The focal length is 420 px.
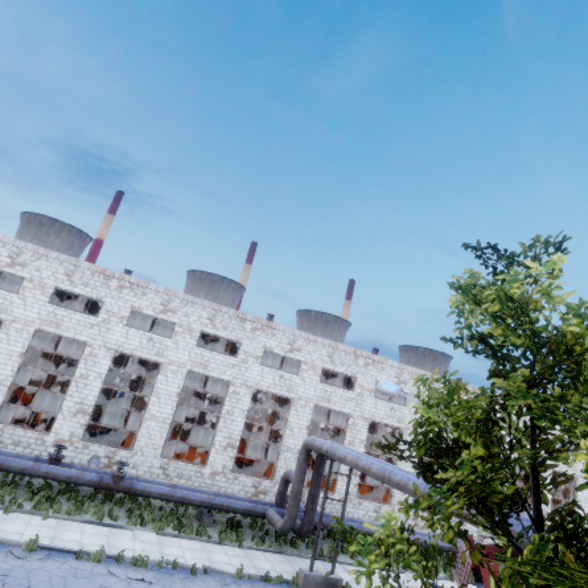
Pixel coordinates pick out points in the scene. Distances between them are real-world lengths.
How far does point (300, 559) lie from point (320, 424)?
49.8m

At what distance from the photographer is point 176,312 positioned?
90.1 feet

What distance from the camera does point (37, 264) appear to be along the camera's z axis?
2480cm

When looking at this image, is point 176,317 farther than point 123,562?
Yes

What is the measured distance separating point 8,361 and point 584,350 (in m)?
26.9

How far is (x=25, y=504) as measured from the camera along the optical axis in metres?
18.9

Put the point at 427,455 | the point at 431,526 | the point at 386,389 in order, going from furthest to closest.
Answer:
1. the point at 386,389
2. the point at 427,455
3. the point at 431,526

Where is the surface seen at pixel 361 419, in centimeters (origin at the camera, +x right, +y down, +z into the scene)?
(479, 875, 3141)

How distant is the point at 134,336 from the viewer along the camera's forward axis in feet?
86.5

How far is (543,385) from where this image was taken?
5.93m

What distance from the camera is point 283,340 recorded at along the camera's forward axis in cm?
2996

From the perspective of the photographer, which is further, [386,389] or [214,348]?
[214,348]

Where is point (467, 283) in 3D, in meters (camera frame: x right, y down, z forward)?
(2.86, -0.20, 7.03)

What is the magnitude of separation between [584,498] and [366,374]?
23.2m

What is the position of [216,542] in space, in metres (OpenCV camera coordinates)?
(-3.52, 11.05, 20.51)

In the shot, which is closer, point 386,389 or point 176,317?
point 386,389

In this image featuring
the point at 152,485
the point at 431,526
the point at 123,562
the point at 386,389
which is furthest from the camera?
the point at 152,485

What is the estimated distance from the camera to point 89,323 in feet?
83.7

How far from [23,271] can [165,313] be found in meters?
8.45

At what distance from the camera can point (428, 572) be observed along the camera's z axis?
686 cm

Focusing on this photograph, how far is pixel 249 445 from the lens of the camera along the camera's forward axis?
42.0 metres

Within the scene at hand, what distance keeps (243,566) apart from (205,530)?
2.97 metres

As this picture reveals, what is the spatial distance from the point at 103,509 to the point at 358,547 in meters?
18.0
